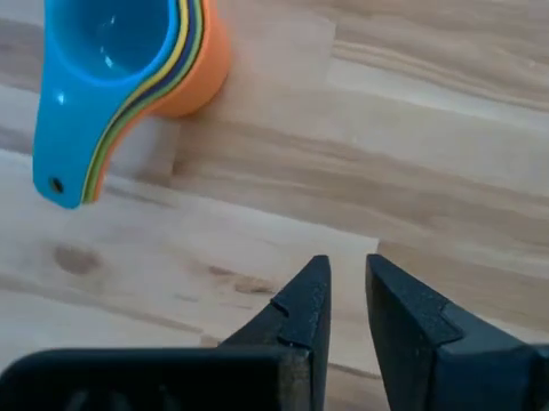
[request] Point (510,234) and point (190,244): which of them is farther from the lens?
[reply] Point (190,244), I'd say.
[request] Depth reading at point (278,322)?
[reply] It's 2.6 inches away.
[request] distance from point (389,272) to point (396,351)?
[reply] Around 0.7 inches.
[request] Point (455,107) and point (389,272): which is further from the camera?
[reply] I'd go with point (455,107).
